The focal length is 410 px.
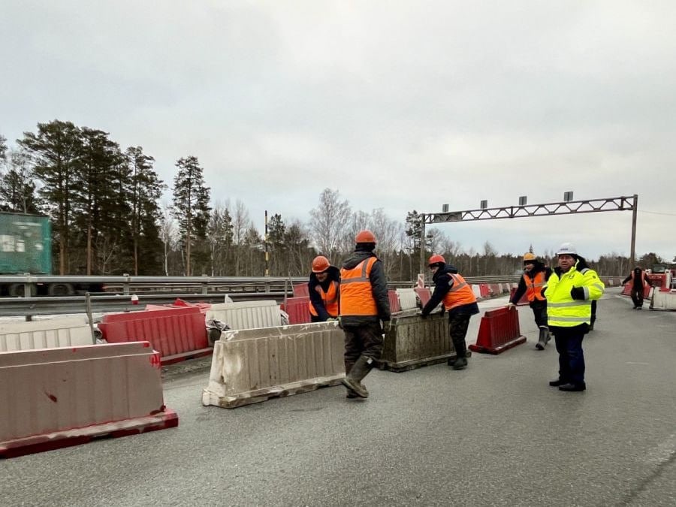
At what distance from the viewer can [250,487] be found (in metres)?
2.93

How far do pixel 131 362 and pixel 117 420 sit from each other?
0.55 m

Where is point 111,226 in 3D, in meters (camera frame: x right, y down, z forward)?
(-20.60, -2.46, 37.12)

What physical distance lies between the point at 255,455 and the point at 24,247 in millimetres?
20216

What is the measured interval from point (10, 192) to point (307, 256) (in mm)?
35568

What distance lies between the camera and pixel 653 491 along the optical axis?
9.34ft

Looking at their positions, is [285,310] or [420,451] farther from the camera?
[285,310]

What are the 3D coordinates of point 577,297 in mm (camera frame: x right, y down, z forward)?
(3087, 570, 5250)

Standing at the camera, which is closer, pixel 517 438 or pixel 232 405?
pixel 517 438

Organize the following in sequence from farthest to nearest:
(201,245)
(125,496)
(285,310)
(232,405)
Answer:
(201,245) → (285,310) → (232,405) → (125,496)

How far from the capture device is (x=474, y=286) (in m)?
24.7

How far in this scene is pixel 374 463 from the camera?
3.28 meters

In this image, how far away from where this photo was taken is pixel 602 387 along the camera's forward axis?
5625 mm

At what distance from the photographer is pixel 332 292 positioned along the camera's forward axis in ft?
21.5

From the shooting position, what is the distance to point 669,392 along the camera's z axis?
537 centimetres

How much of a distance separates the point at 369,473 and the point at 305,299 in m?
8.88

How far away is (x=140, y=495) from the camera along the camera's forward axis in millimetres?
2814

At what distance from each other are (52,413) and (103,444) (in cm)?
52

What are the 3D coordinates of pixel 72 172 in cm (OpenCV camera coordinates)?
(-2228, -681, 3425)

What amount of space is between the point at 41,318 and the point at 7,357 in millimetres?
8586

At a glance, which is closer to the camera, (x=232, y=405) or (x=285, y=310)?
(x=232, y=405)

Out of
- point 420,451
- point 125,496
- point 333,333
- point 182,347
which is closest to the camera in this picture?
point 125,496

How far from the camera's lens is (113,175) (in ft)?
121
